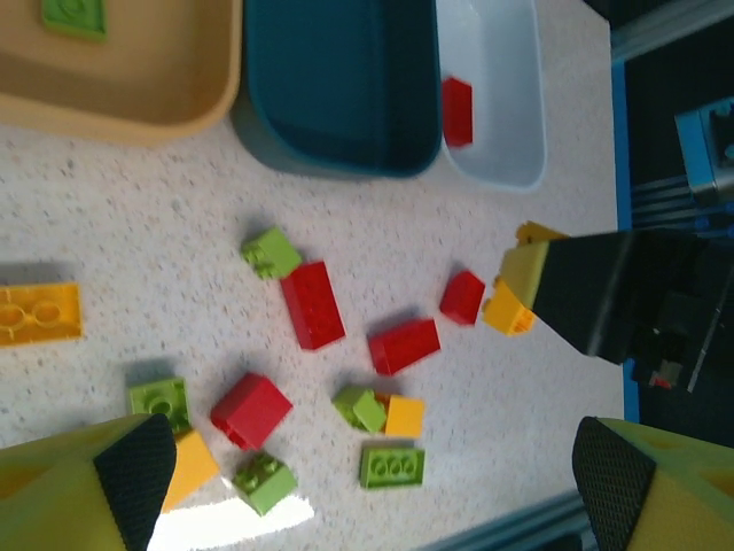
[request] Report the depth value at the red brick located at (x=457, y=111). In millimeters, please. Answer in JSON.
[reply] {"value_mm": 449}
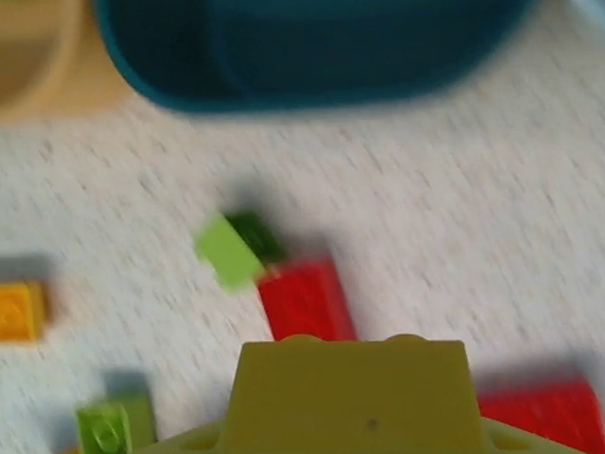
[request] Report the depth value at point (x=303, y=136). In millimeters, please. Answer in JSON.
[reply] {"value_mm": 257}
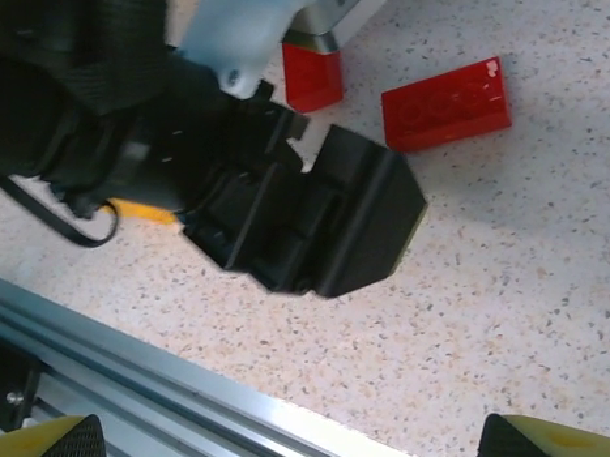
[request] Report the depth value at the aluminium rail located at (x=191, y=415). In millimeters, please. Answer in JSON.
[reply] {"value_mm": 354}
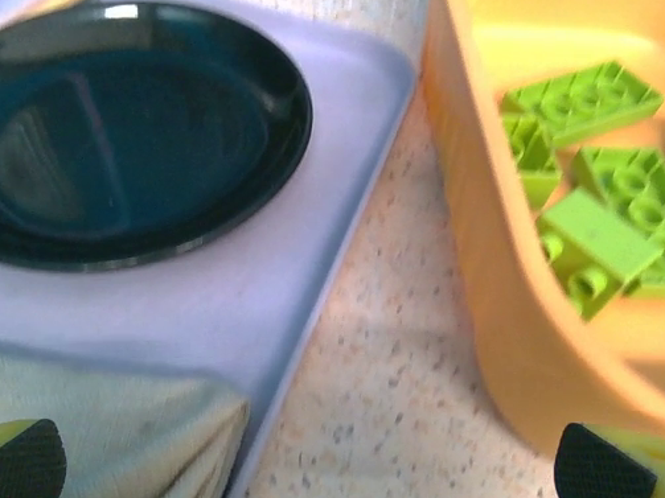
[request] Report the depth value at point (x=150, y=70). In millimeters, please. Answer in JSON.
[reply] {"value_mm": 215}
